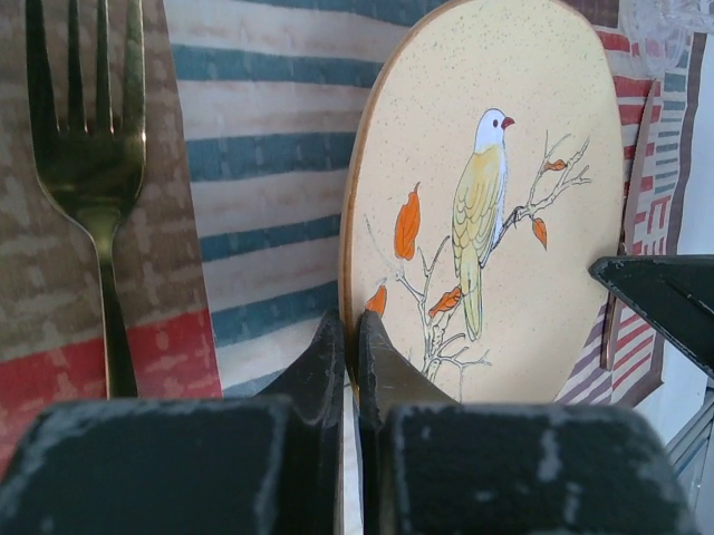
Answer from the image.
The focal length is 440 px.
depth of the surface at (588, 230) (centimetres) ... 24.6
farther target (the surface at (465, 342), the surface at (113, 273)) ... surface at (465, 342)
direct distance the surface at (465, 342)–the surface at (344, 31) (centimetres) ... 14.0
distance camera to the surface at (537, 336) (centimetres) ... 24.0
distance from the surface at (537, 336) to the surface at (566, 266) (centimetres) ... 4.3
